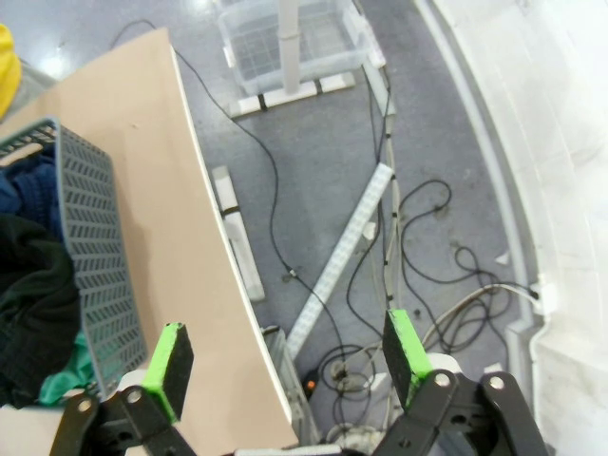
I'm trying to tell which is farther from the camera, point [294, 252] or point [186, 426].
point [294, 252]

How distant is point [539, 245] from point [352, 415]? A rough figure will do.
3 feet

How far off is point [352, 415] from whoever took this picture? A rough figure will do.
4 feet

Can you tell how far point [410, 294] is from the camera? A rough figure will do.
4 feet

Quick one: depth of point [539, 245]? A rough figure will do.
4 feet

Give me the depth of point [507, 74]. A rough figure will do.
3 feet

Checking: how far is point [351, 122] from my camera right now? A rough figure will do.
4 feet

